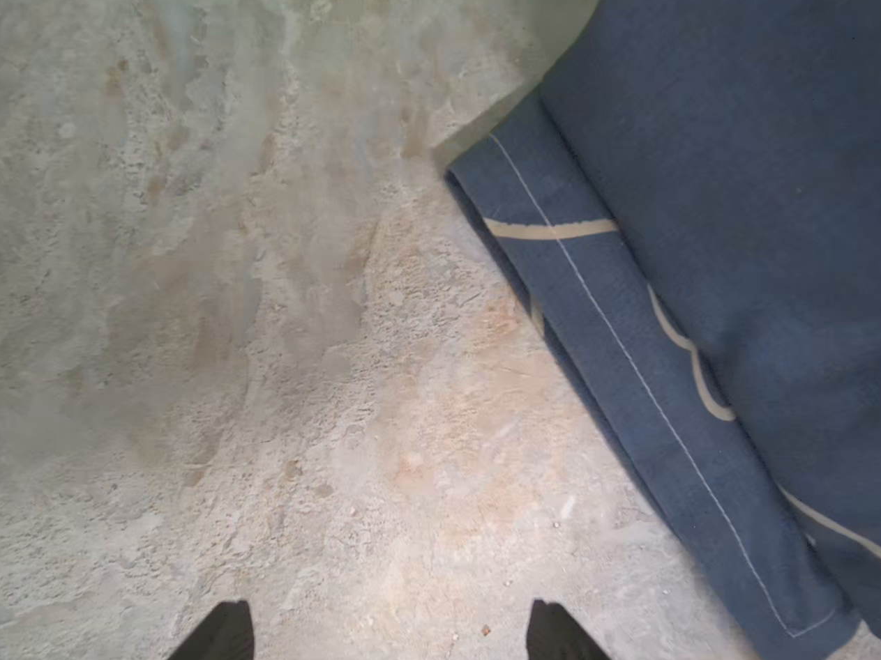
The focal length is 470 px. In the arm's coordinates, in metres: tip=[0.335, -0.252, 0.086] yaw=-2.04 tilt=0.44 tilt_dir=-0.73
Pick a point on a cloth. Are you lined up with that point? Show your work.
Cloth: at (748, 192)
Going straight down, the gripper lands at: (377, 483)
Gap right in the picture ≈ 0.098 m
Gap up in the picture ≈ 0.086 m
Picture right, in the arm's axes = (cos(yaw), sin(yaw)) = (cos(-2.04), sin(-2.04)) = (-0.452, -0.892)
Picture up, in the arm's axes = (-sin(yaw), cos(yaw)) = (0.892, -0.452)
Move = gap right · picture right + gap up · picture up = 0.098 · (-0.452, -0.892) + 0.086 · (0.892, -0.452) = (0.032, -0.126) m
Goal = tip + move = (0.335, -0.252) + (0.032, -0.126) = (0.367, -0.378) m
Distance to move = √(0.032² + (-0.126)²) = 0.130 m
Lined up (within 0.02 m)? 0.130 ≥ 0.02, so no
